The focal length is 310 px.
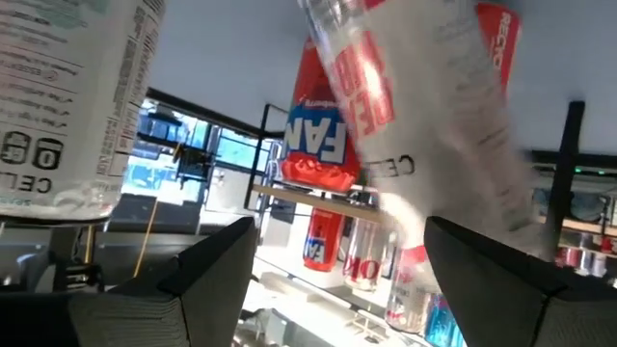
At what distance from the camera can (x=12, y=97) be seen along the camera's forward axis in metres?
0.112

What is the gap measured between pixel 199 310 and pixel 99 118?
0.356 ft

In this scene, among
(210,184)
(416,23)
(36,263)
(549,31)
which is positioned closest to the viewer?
(416,23)

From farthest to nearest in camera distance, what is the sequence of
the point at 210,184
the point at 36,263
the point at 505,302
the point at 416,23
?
the point at 210,184
the point at 36,263
the point at 416,23
the point at 505,302

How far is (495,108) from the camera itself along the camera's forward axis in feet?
0.364

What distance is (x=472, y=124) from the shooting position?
108 mm

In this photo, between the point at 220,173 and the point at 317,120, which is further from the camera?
the point at 220,173

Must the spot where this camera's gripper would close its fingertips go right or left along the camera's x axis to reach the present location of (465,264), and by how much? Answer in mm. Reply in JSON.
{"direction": "right", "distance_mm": 31}

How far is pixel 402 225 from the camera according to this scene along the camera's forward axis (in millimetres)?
118

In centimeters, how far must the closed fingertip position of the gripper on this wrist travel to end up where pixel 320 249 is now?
41.2

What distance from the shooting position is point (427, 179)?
0.111m

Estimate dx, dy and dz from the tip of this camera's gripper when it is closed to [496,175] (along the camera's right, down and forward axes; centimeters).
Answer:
(5.6, -1.9, 0.1)

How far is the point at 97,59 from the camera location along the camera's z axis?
0.126 meters

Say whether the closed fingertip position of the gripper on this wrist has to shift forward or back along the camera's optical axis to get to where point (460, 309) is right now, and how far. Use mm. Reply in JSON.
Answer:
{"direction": "back", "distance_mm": 24}

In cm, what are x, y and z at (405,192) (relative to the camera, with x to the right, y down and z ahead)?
(3.4, 0.6, 11.4)

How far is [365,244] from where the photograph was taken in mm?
456

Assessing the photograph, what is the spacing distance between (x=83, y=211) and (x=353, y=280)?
385 millimetres

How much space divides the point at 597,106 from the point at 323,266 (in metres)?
0.392

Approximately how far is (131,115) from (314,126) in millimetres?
104

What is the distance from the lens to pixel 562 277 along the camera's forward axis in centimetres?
6.3

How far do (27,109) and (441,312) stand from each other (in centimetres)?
38.3

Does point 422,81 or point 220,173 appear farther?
point 220,173

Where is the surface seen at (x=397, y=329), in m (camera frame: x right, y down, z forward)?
(0.115, 0.205, 0.414)

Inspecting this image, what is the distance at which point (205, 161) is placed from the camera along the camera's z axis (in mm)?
3567

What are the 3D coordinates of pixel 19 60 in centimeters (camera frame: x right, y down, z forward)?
(-10.5, -4.2, 11.1)

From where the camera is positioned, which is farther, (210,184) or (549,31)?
(210,184)
